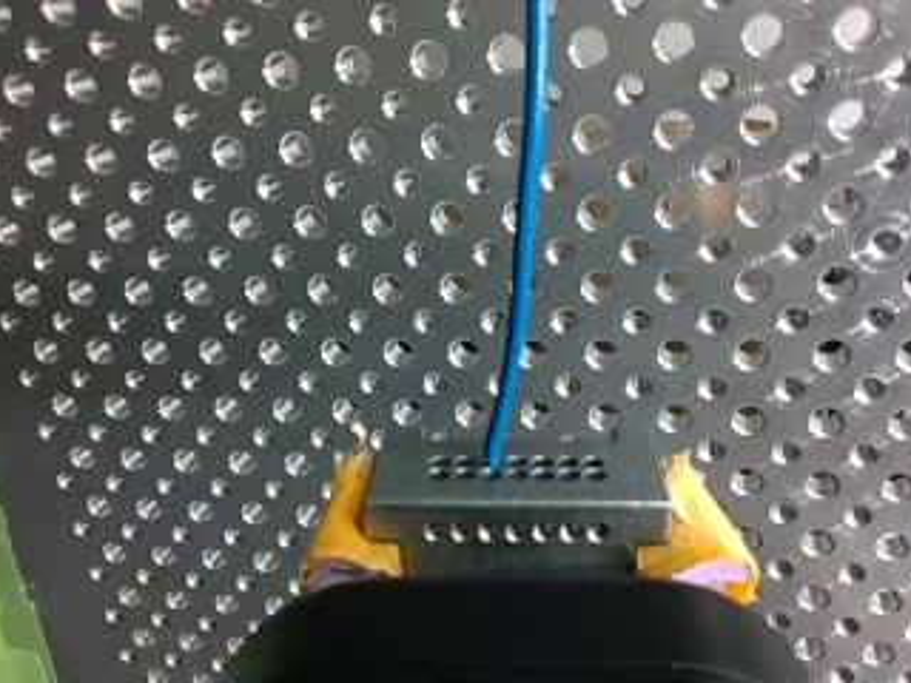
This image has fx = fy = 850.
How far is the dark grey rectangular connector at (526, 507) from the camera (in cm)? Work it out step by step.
Real span ≈ 4.0 cm
Edge pixels: (368, 507), (670, 507)
Span in pixels = 670 − 368 = 302 px
Depth = focal length × real span ÷ span in pixels = 850 × 4.0 ÷ 302 = 11.3 cm
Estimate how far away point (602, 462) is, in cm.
12.5
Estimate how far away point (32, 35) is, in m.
0.233
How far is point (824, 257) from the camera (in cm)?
21.7
